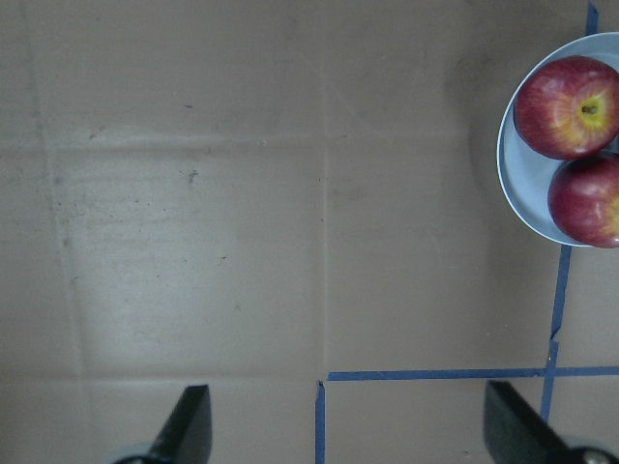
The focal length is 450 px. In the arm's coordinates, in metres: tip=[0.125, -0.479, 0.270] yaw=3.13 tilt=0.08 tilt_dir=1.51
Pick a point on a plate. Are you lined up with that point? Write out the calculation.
Plate: at (525, 171)
Where the gripper would land: (326, 243)
Error right in the picture ~ 0.182 m
Error up in the picture ~ 0.066 m
Picture right, in the arm's axes = (cos(yaw), sin(yaw)) = (cos(3.13), sin(3.13)) = (-1.000, 0.012)
Picture up, in the arm's axes = (-sin(yaw), cos(yaw)) = (-0.012, -1.000)
Move = error right * picture right + error up * picture up = 0.182 * (-1.000, 0.012) + 0.066 * (-0.012, -1.000) = (-0.183, -0.064) m
Target = tip + move = (0.125, -0.479) + (-0.183, -0.064) = (-0.058, -0.543) m
Length of the move = sqrt((-0.183)**2 + (-0.064)**2) = 0.194 m
Lined up (within 0.02 m)? 0.194 >= 0.02, so no
